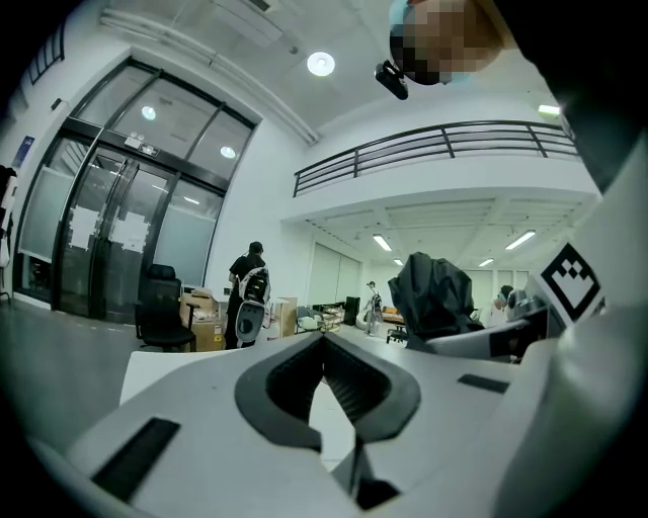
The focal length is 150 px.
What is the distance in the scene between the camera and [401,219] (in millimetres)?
2840

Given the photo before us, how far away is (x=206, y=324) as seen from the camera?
4.823 feet

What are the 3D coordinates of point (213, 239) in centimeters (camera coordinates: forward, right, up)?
(233.6, -194.2, 35.2)

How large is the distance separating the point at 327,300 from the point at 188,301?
3.73m

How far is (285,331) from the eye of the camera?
314.4 centimetres

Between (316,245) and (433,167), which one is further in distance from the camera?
(316,245)

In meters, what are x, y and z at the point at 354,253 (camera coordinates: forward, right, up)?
(5.724, 1.184, 0.221)

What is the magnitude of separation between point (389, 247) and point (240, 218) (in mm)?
3357

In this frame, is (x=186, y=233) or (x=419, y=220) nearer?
(x=186, y=233)

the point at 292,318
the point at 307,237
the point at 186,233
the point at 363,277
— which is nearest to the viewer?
the point at 186,233

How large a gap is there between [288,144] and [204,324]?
4.03 metres

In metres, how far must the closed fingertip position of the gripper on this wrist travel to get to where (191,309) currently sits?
1.88

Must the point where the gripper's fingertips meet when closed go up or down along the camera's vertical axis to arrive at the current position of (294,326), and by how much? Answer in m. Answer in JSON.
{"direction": "down", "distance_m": 1.500}

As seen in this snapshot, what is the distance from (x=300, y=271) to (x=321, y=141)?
3.33m

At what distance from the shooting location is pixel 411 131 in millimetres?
1840

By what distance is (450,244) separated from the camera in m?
3.44

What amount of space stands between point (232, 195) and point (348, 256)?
13.435 ft

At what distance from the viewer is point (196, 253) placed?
2162mm

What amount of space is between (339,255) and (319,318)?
2.23 meters

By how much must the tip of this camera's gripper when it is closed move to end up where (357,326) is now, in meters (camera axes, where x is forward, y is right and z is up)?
(4.714, 1.141, -2.205)

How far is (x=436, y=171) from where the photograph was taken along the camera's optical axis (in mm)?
1524

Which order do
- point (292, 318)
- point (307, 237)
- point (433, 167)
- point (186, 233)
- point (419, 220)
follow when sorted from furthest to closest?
point (307, 237)
point (292, 318)
point (419, 220)
point (186, 233)
point (433, 167)

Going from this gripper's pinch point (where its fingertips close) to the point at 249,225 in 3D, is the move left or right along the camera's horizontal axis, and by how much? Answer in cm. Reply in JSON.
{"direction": "left", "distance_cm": 138.8}

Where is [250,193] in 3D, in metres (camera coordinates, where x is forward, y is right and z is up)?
(2.625, -1.394, 1.254)

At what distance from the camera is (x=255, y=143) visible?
8.449ft

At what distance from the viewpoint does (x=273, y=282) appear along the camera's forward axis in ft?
10.07

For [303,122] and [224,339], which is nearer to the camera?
[224,339]
